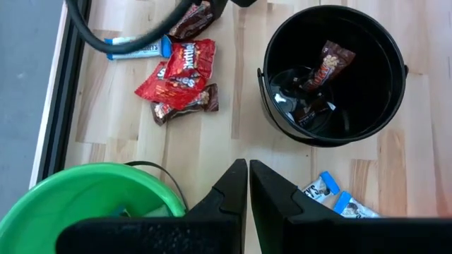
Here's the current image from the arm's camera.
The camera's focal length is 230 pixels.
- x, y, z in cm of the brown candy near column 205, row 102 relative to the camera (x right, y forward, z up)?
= (-3.2, 31.9, 3.7)
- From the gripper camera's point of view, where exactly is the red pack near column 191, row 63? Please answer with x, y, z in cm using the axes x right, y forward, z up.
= (-5.1, 31.6, 9.1)
